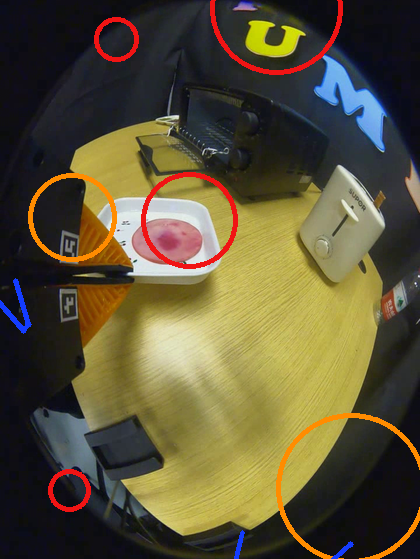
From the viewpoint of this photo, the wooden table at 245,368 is 16.6 cm away.
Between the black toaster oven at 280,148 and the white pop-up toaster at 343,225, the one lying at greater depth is the black toaster oven.
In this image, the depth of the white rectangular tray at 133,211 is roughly 20.2 cm.
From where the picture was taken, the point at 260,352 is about 17.7 cm away.
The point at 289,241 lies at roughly 29.3 cm from the camera.
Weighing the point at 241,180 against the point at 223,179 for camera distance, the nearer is the point at 241,180.
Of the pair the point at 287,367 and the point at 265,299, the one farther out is the point at 265,299.
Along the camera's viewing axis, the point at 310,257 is 29.0 cm out.
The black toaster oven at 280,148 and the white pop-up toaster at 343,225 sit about 16.4 cm from each other.
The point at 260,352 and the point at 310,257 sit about 21.8 cm from each other.
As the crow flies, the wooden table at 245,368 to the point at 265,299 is 8.7 cm.
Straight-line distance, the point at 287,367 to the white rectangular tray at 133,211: 27.5 cm.
